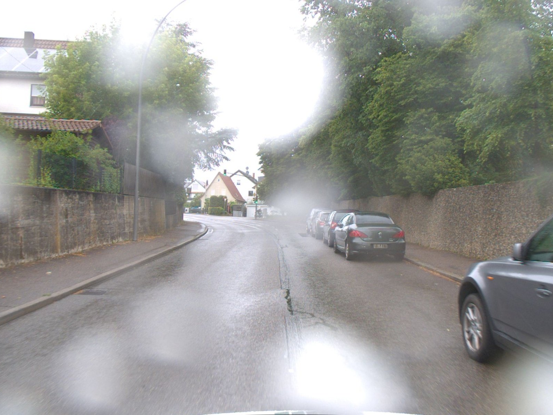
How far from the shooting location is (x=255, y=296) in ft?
32.1

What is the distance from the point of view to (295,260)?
16188mm

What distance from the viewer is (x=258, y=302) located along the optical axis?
913 centimetres

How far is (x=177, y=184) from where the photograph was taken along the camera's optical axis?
34.6 meters

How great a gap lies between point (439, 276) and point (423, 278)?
553mm

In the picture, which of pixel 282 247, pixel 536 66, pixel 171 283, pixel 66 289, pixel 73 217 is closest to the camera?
pixel 66 289

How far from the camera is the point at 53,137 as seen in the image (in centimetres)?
1894

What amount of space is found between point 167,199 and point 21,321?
84.2ft

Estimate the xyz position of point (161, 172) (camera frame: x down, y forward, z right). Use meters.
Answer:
(-1.82, 30.46, -6.25)

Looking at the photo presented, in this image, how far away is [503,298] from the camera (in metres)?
5.12

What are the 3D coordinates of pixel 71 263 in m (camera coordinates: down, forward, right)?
(1.30, 13.63, -4.95)

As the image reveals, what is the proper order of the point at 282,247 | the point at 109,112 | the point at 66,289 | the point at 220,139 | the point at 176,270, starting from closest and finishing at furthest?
the point at 66,289 < the point at 176,270 < the point at 282,247 < the point at 109,112 < the point at 220,139

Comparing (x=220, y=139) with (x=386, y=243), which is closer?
(x=386, y=243)

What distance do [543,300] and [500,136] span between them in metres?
10.8

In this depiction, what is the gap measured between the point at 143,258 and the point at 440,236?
1115cm

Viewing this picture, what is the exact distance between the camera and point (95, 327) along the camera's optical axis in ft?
24.3

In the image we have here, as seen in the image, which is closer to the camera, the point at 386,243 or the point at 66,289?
the point at 66,289

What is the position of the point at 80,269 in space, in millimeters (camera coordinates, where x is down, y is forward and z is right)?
(1346, 12738, -4427)

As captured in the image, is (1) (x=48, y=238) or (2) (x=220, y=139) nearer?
(1) (x=48, y=238)

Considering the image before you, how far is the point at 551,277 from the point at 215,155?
168ft

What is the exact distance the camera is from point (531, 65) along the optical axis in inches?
544

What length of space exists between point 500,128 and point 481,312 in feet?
32.7

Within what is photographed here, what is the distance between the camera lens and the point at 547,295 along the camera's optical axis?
170 inches
